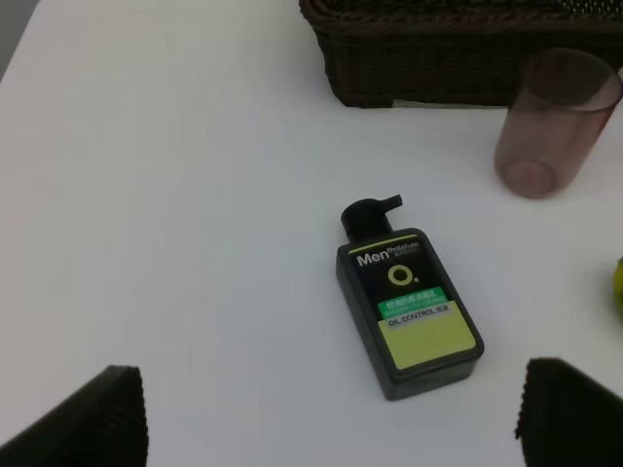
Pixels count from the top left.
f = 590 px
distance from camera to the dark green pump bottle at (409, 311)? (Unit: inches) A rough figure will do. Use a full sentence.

The estimated depth of the dark green pump bottle at (409, 311) from the camera is 15 inches.

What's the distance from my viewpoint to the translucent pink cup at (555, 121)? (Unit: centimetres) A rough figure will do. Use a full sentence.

The translucent pink cup at (555, 121) lies at roughly 40 centimetres from the camera.

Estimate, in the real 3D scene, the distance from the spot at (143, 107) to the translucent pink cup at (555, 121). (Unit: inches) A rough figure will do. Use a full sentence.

distance from the spot at (143, 107) to the translucent pink cup at (555, 121) is roughly 14 inches

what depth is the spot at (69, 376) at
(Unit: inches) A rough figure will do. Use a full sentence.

Along the camera's viewing axis, the spot at (69, 376) is 15 inches out.

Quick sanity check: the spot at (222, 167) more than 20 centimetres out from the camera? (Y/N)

Y.

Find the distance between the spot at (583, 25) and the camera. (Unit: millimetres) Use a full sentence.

The distance from the camera to the spot at (583, 25) is 444 millimetres.

